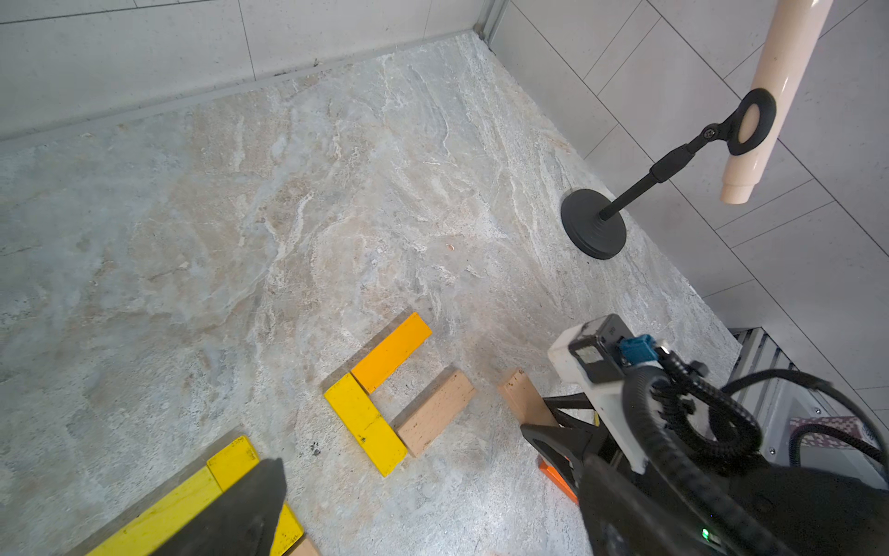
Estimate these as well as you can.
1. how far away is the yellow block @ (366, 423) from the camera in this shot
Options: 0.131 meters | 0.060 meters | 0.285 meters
0.285 meters
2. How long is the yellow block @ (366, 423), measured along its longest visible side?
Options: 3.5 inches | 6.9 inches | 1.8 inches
3.5 inches
